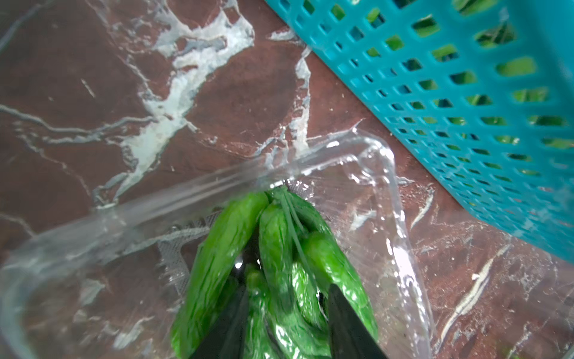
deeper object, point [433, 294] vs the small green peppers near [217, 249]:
point [433, 294]
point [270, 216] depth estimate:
0.10 meters
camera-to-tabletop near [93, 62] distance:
0.10 meters
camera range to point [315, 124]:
0.13 meters
